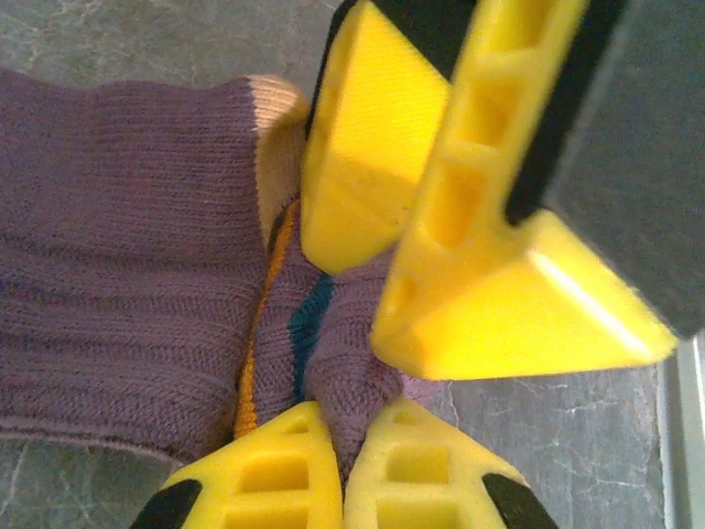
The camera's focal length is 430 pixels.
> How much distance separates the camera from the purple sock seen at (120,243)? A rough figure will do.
The purple sock seen at (120,243) sits 98 millimeters from the camera.
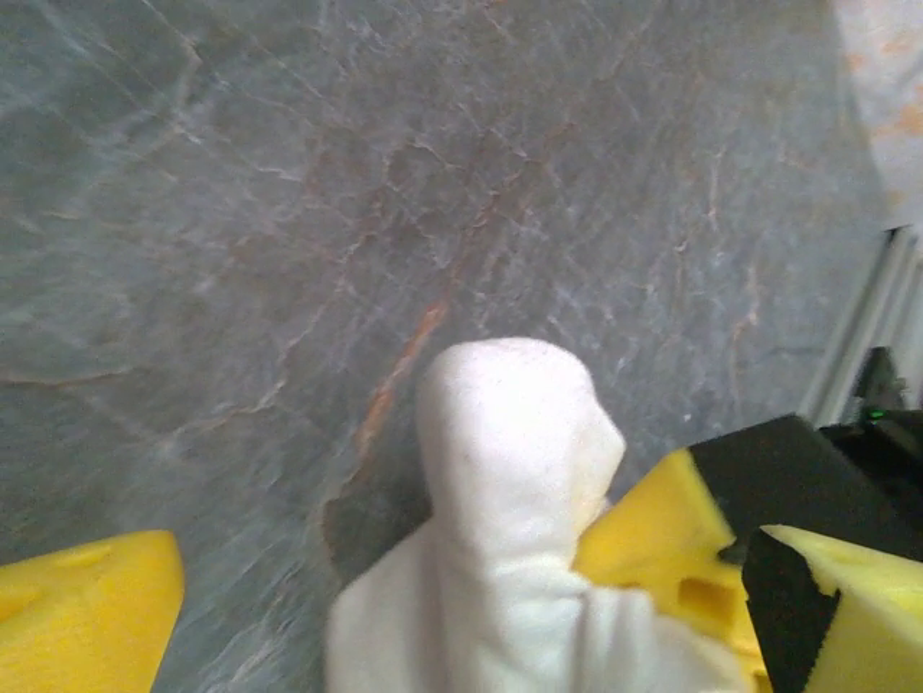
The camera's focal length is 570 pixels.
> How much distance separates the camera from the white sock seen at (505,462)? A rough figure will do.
The white sock seen at (505,462) sits 118 millimeters from the camera.
